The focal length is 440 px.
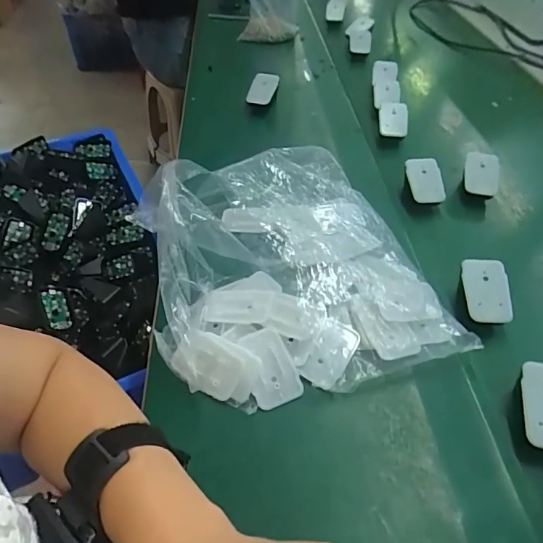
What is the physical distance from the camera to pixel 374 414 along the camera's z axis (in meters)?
0.384

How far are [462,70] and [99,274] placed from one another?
0.770m

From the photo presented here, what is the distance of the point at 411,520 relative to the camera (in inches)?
12.87

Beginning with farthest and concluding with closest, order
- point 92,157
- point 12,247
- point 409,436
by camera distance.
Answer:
point 92,157 → point 12,247 → point 409,436

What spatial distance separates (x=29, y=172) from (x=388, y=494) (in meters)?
0.785

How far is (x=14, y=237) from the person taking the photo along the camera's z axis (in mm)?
686

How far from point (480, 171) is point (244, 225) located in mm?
311

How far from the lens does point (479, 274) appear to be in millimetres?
445

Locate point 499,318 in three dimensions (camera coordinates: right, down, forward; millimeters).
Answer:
(224, 46, 433)

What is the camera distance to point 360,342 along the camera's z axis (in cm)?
42.6

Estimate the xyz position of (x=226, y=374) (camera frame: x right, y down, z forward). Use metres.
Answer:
(-0.041, 0.092, 0.394)

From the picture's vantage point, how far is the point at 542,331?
42.9cm

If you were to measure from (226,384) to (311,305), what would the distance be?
4.06 inches

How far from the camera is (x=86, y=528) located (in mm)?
254

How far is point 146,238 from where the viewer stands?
70.2 centimetres

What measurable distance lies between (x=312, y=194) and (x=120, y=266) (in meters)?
0.340

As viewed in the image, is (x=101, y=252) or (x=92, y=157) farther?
(x=92, y=157)

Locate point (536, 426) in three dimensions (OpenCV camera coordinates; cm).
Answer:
(21.0, 12.3, 35.0)

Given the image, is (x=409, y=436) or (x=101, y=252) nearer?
(x=409, y=436)

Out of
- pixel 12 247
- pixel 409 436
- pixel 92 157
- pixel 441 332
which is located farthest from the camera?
pixel 92 157

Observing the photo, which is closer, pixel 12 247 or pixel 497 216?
pixel 497 216

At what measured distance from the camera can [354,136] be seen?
692mm

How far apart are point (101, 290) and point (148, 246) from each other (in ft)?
0.336
